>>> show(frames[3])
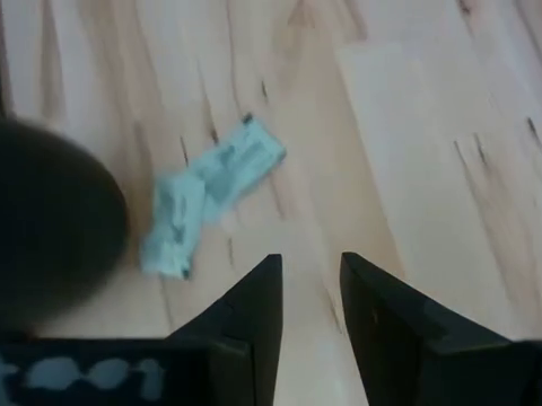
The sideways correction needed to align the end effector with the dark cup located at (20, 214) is 4.2 inches left.
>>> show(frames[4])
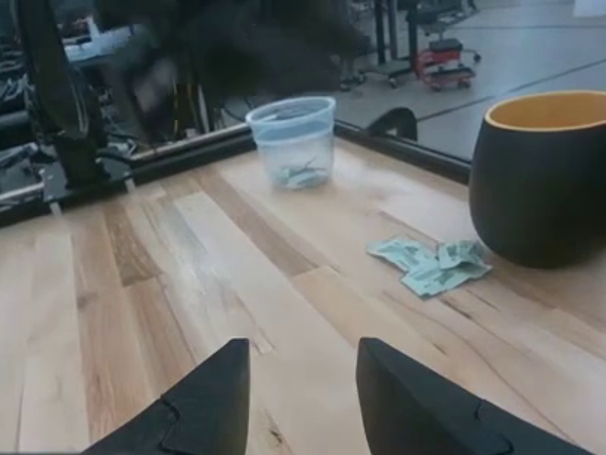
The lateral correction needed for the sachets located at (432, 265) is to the right.
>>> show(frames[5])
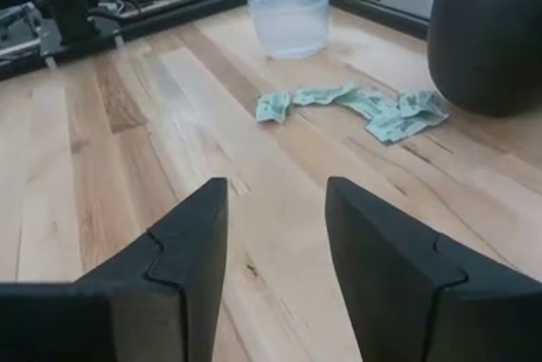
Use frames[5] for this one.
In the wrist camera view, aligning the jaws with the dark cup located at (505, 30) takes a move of 6.9 inches right and 0.2 inches up.
